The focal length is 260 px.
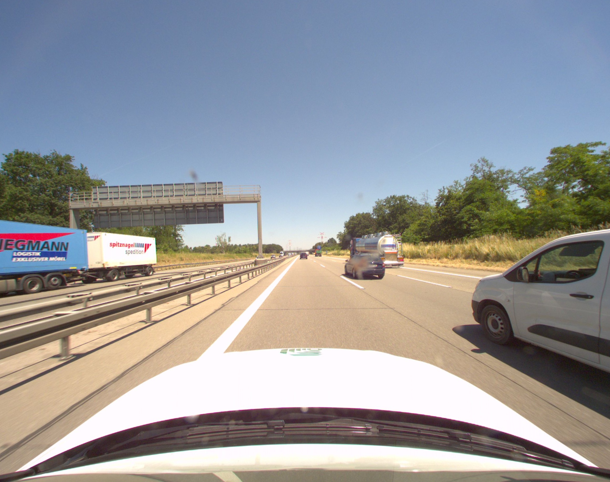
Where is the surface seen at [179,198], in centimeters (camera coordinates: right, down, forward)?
(-1326, -434, 2698)

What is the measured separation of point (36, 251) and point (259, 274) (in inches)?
519

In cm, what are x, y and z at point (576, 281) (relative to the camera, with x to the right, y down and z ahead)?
(322, 48, 313)

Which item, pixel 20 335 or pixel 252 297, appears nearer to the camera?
pixel 20 335

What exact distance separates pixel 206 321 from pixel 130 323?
172 centimetres

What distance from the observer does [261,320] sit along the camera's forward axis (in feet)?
19.1

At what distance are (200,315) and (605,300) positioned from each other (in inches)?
272

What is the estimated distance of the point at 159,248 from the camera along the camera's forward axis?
28.0 m

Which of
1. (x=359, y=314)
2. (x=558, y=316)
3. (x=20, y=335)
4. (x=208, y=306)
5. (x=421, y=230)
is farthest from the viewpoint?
(x=421, y=230)

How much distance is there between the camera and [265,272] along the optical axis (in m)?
20.6

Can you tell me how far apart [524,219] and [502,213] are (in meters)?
2.84

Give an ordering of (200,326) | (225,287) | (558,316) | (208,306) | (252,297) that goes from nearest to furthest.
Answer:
(558,316) < (200,326) < (208,306) < (252,297) < (225,287)

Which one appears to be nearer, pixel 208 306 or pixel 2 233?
pixel 208 306

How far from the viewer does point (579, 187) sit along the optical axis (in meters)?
23.8

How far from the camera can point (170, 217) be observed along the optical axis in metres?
28.1

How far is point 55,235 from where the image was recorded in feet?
52.5

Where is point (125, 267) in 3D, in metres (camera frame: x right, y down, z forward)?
(-16.01, 2.32, 22.47)

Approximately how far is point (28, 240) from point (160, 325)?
15.6 metres

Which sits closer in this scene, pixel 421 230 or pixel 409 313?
pixel 409 313

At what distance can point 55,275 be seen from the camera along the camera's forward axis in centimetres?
1561

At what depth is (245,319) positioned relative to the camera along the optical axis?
5900 mm

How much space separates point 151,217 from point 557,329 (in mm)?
32033

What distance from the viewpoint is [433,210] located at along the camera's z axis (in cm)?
5504
